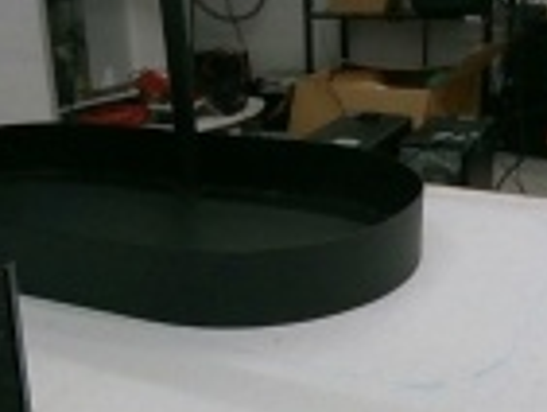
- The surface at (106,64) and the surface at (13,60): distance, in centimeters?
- roughly 57.6 centimeters
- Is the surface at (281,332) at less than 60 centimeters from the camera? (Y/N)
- Y
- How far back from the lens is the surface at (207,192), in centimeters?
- roughly 46.1 centimeters
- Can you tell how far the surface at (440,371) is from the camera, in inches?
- roughly 10.6 inches
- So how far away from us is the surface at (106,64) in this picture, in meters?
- roughly 3.230 meters
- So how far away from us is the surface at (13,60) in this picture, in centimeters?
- roughly 269.2 centimeters
